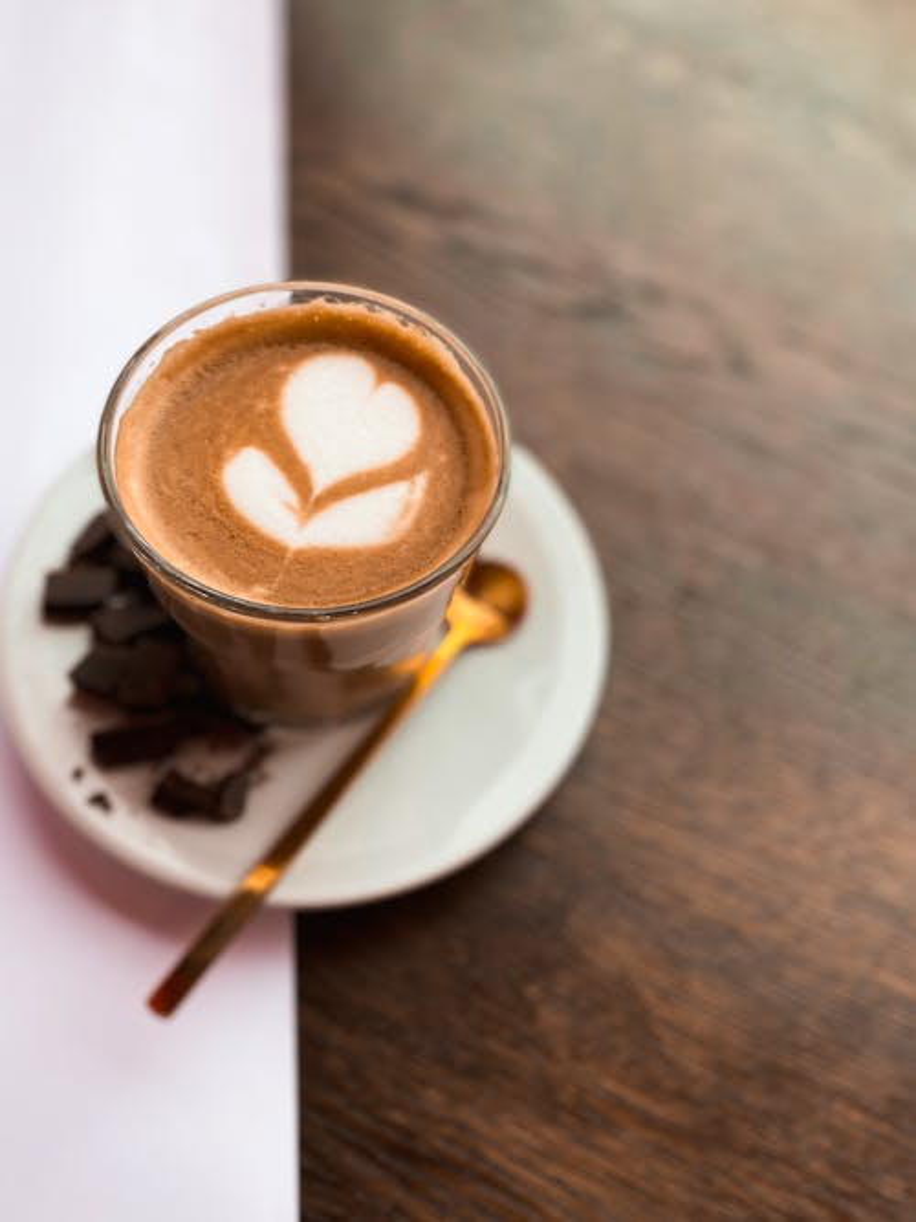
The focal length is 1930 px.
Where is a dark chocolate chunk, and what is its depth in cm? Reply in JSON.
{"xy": [136, 741], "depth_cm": 42.2}
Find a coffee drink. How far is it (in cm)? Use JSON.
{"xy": [305, 490], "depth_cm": 39.7}
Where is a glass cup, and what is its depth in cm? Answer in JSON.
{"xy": [303, 636], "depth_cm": 38.8}
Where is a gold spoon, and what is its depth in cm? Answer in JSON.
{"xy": [468, 627], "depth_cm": 44.8}
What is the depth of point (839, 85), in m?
0.55
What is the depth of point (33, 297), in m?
0.49
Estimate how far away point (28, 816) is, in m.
0.44
